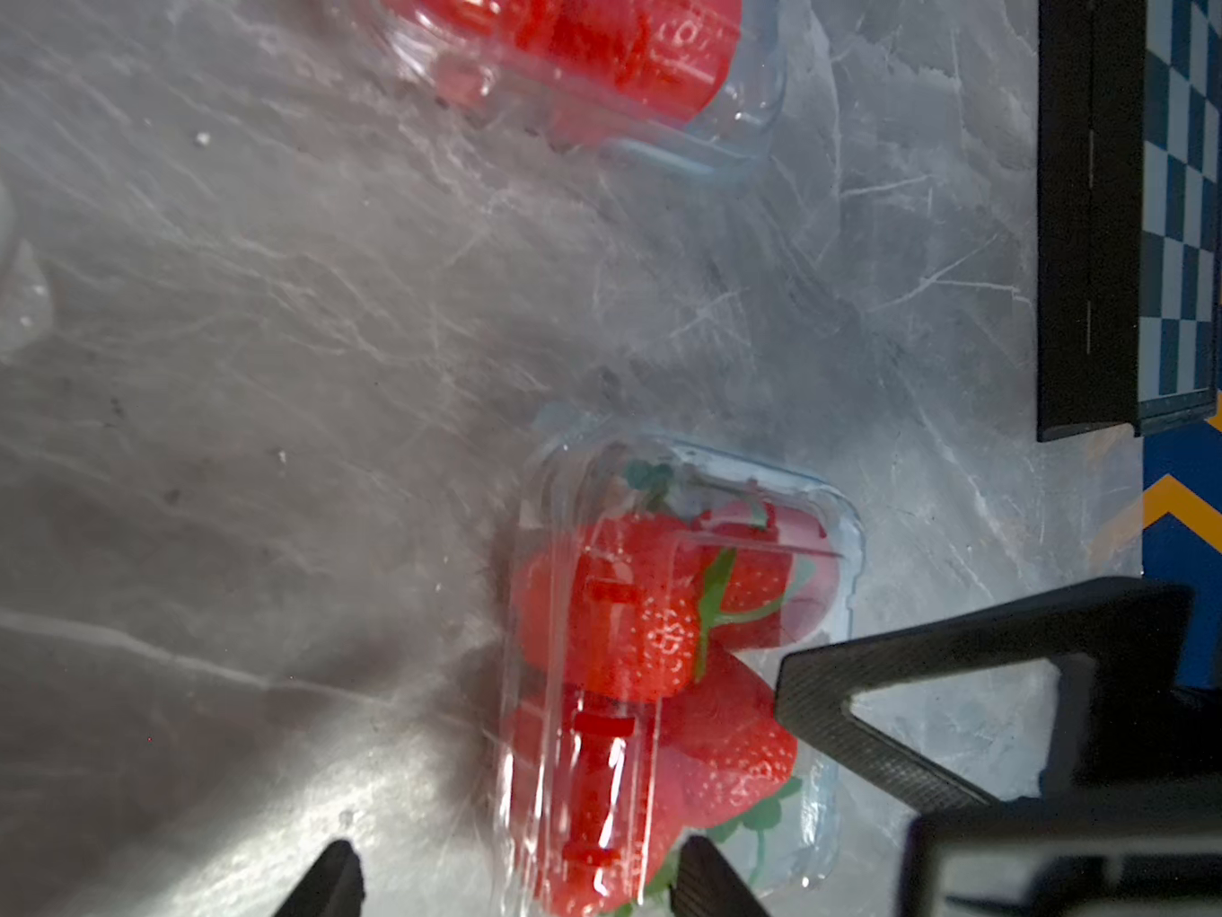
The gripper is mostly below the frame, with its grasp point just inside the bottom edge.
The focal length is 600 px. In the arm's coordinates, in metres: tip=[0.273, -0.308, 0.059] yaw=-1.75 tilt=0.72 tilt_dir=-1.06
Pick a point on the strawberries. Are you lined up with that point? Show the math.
Strawberries: pixel (642, 616)
Spot straight below the gripper: (416, 776)
Offset right in the picture ≈ 0.036 m
Offset up in the picture ≈ 0.033 m
Picture right, in the arm's axes = (cos(yaw), sin(yaw)) = (cos(-1.75), sin(-1.75)) = (-0.178, -0.984)
Picture up, in the arm's axes = (-sin(yaw), cos(yaw)) = (0.984, -0.178)
Move = offset right × picture right + offset up × picture up = 0.036 × (-0.178, -0.984) + 0.033 × (0.984, -0.178) = (0.026, -0.041) m
New position = tip + move = (0.273, -0.308) + (0.026, -0.041) = (0.299, -0.349) m
Distance to move = √(0.026² + (-0.041)²) = 0.049 m
Lined up (within 0.02 m)? 0.049 ≥ 0.02, so no
